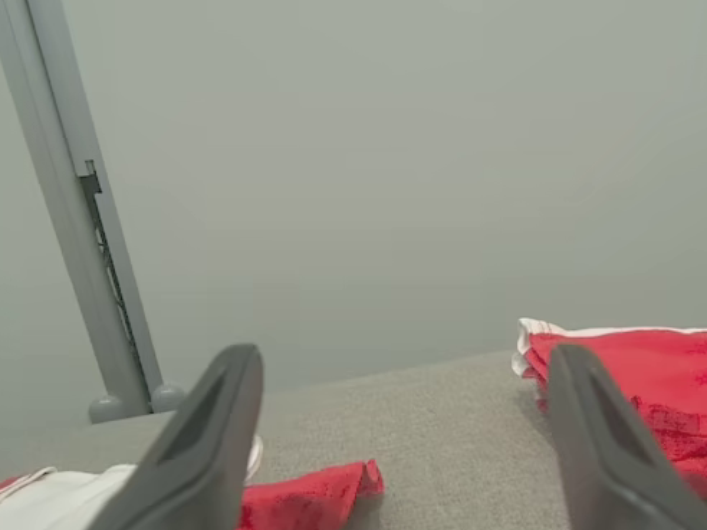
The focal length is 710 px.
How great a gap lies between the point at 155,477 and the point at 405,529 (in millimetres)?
260

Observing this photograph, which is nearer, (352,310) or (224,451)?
(224,451)

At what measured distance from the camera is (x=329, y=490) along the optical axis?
0.950ft

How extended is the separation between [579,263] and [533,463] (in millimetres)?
493

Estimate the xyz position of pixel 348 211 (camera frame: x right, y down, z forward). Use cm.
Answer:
(-0.5, -5.8, 77.7)

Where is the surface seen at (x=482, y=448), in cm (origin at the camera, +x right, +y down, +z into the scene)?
(6.9, 9.8, 37.3)

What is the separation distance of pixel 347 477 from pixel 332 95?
514mm

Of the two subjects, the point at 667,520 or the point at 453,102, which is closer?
the point at 667,520

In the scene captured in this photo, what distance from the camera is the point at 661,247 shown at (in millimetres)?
805

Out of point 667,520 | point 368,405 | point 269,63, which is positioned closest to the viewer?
point 667,520

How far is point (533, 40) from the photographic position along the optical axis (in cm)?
73.2

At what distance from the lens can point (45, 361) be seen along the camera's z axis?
0.80m

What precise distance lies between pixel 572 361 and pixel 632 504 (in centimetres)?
2.5

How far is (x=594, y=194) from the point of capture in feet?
2.57

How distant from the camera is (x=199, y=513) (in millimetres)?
80

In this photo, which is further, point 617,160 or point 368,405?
point 617,160

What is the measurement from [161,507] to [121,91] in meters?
0.72

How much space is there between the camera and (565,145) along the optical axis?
2.511ft

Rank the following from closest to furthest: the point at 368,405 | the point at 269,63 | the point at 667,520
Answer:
1. the point at 667,520
2. the point at 368,405
3. the point at 269,63

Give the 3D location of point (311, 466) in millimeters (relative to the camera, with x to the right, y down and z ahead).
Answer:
(-23, 109, 383)

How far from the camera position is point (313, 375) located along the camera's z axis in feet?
2.73

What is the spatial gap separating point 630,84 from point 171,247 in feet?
1.71

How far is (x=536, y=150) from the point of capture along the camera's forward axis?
2.514ft
